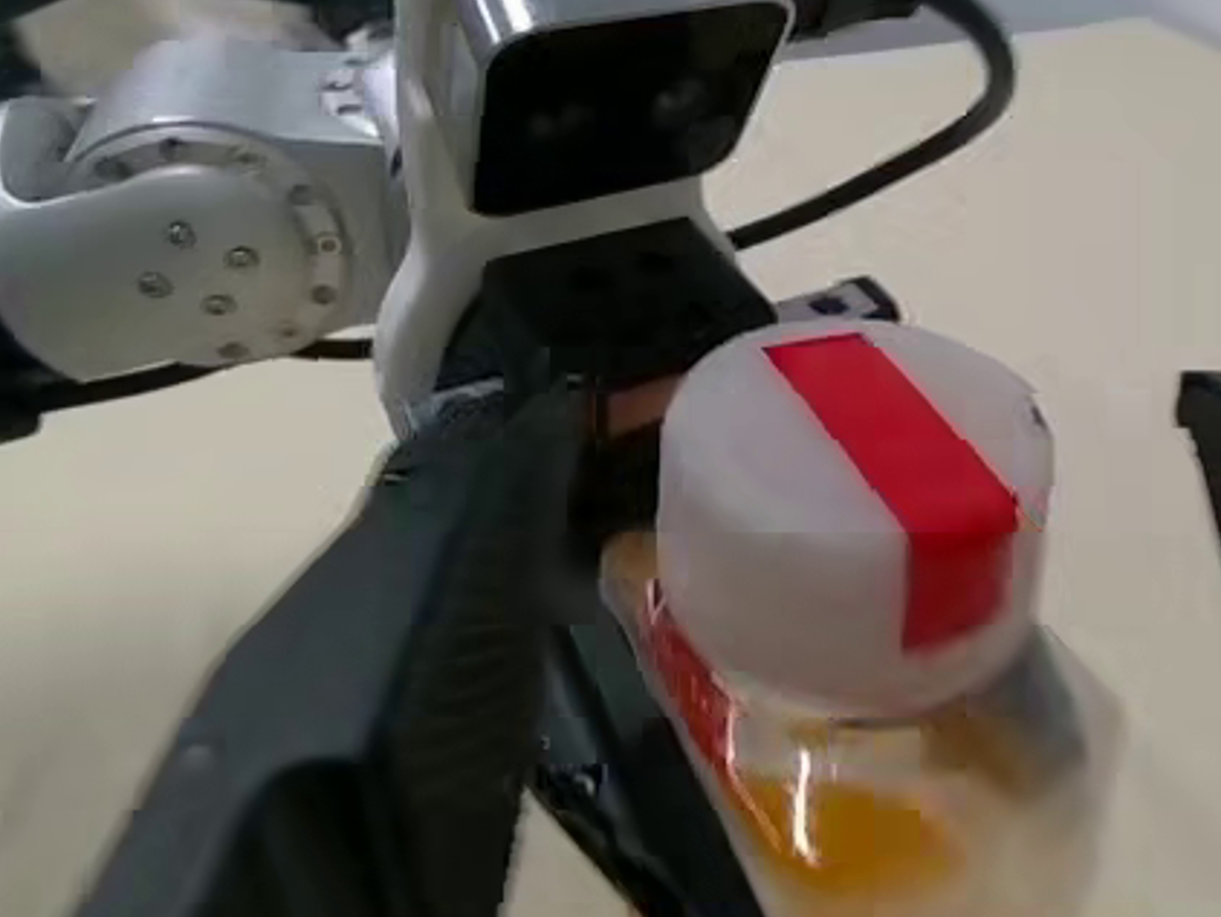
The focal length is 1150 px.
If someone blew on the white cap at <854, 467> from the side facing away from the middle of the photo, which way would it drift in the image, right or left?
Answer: left
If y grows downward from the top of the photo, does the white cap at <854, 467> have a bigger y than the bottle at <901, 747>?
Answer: no
